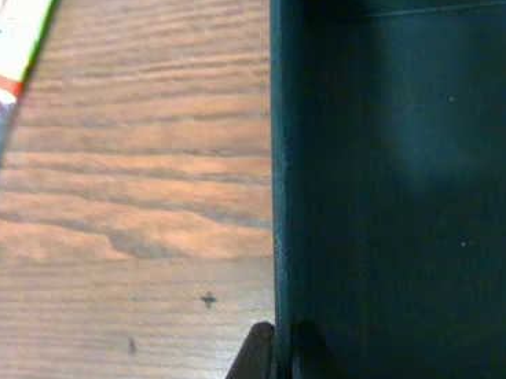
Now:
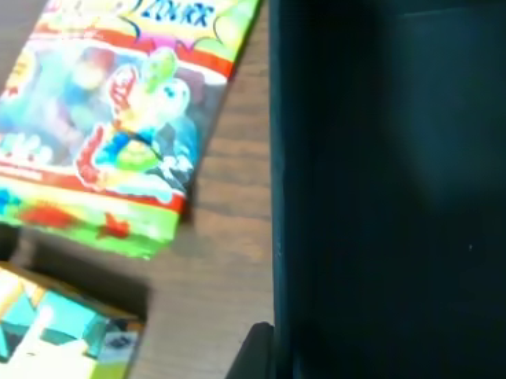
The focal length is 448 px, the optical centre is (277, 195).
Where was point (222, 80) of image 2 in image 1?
[9, 97]
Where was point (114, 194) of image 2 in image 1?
out of view
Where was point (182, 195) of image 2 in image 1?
out of view
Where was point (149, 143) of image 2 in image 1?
out of view
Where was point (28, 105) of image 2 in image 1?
out of view
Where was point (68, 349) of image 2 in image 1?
out of view
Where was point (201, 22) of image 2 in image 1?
out of view
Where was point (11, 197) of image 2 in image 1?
out of view
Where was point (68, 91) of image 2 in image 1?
out of view
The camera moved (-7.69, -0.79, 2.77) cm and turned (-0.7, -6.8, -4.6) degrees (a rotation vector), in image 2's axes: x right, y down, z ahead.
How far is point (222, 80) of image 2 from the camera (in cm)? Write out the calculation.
In image 1: (9, 97)
Lens distortion: small
With the camera's turn undone = (9, 97) rotated by (0.7, 6.8, 4.6) degrees = (84, 79)
Disparity in x = 84 - 222 = -138 px
Pixels from centre = 84 - 277 = -193 px
Depth = (focal length × move right - pixels from centre × move ahead) / disparity = (448 × (-7.69) - (-193) × 2.77) / (-138) = (-3445.12 - (-534.61)) / (-138) = -2910.51 / (-138) = 21.1 cm
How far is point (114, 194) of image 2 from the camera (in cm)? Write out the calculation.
In image 1: out of view, so can't triangulate
Depth by eye ≈ 19.5 cm
